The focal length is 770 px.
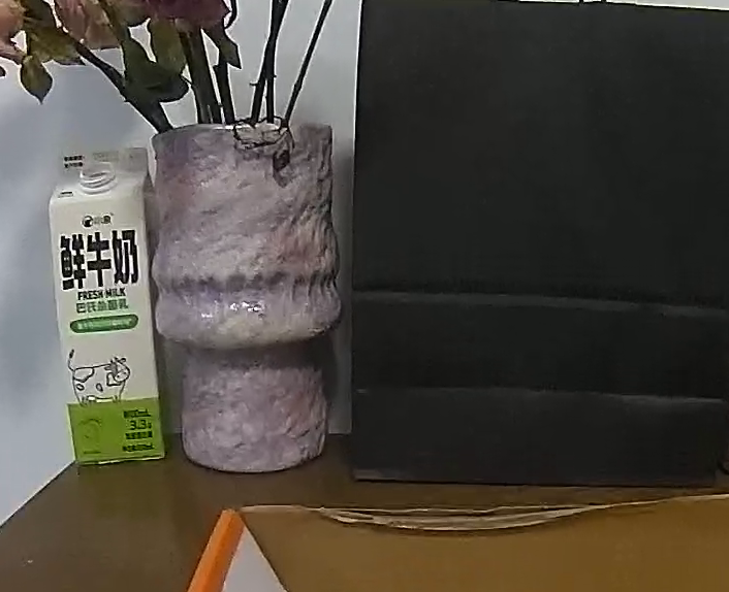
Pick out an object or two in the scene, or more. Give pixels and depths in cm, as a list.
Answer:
- open cardboard box [573, 584]: 30.9 cm

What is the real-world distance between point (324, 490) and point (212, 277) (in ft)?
0.529

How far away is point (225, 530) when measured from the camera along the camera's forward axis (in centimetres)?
28.5

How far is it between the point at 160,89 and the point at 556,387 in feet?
1.088

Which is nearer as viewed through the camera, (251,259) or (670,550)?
(670,550)

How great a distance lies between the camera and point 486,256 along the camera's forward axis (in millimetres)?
498

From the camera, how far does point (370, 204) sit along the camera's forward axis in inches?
19.80

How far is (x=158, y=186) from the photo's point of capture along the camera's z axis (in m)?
0.521

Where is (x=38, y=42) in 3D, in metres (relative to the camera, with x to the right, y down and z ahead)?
(-0.212, -0.173, 0.456)

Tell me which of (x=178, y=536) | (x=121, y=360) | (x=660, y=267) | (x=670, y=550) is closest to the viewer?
(x=670, y=550)

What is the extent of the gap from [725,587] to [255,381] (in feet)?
1.097

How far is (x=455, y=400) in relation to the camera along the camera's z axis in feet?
1.663

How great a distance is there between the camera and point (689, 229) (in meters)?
0.472

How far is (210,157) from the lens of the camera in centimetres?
49.2

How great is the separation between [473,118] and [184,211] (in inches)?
7.75

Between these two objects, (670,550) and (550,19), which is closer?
(670,550)

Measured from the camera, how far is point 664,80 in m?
0.463

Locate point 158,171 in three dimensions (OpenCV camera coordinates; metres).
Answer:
(-0.143, -0.090, 0.523)
